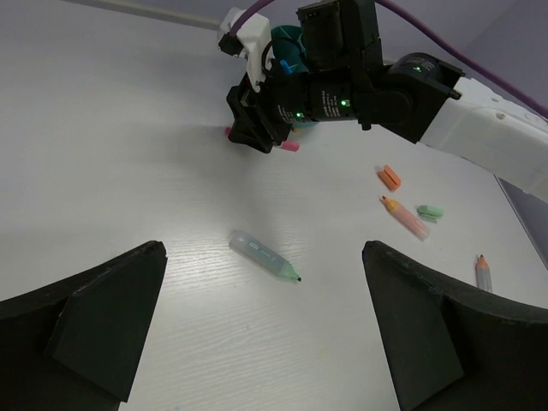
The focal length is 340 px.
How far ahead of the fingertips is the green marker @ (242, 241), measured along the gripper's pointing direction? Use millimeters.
149 mm
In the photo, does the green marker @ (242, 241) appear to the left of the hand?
yes
